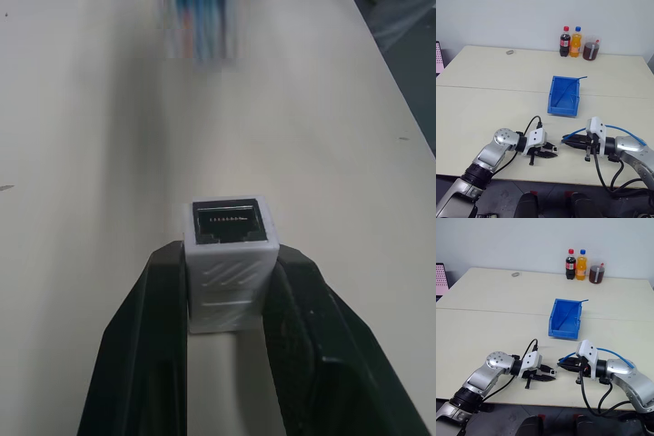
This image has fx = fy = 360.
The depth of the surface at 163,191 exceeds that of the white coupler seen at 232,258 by 4.2 cm.
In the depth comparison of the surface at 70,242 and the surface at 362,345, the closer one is the surface at 362,345.
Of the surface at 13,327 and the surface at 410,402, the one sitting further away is the surface at 13,327.
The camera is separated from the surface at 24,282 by 9.9 cm.
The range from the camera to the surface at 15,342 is 9.0 cm.
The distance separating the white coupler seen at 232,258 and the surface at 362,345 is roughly 3.0 cm.
